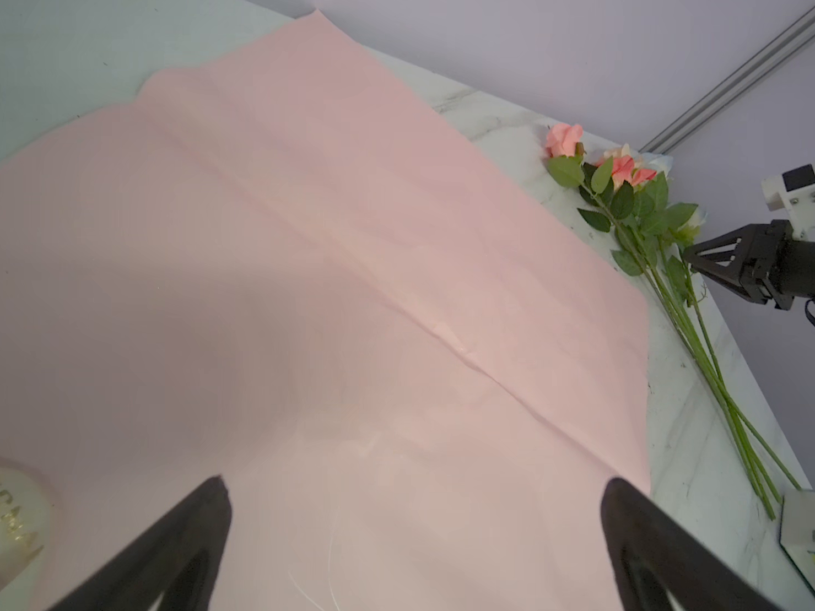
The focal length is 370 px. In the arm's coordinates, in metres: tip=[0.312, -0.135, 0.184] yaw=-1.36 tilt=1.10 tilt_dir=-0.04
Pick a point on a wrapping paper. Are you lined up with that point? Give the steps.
Wrapping paper: pixel (251, 283)
Spot straight below the gripper: (290, 529)
Gap right in the image ≈ -0.054 m
Gap up in the image ≈ 0.140 m
Image right, in the arm's axes = (cos(yaw), sin(yaw)) = (cos(-1.36), sin(-1.36)) = (0.209, -0.978)
Image up, in the arm's axes = (-sin(yaw), cos(yaw)) = (0.978, 0.209)
Move = gap right * image right + gap up * image up = -0.054 * (0.209, -0.978) + 0.140 * (0.978, 0.209) = (0.126, 0.082) m
Target = tip + move = (0.312, -0.135) + (0.126, 0.082) = (0.438, -0.053) m
Distance to move = sqrt(0.126^2 + 0.082^2) = 0.150 m
Lined up (within 0.02 m)? 0.150 >= 0.02, so no
